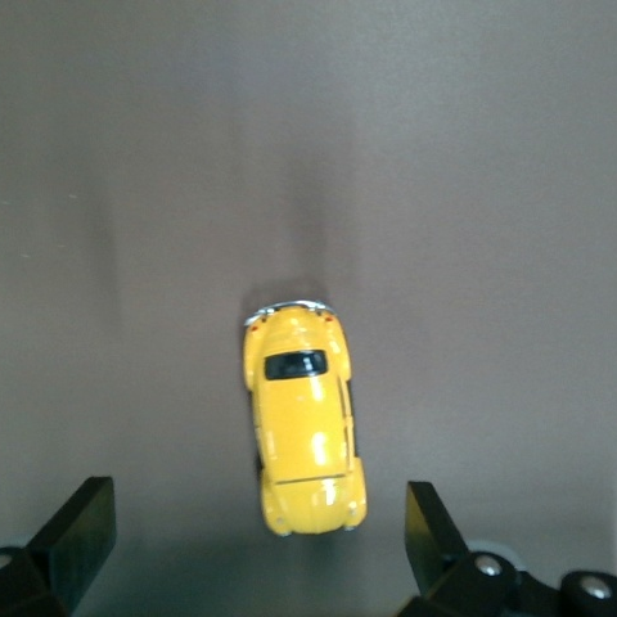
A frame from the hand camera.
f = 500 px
1. Gripper-frame vertical error to the yellow beetle car located at (304, 415) (inches)?
up by 0.5
2. fingertips to the yellow beetle car located at (304, 415), forward component along the tool axis only (inches)? Leave out the unit.
1.5
3. Side offset from my fingertips to the yellow beetle car located at (304, 415) (inches)?
right by 0.5
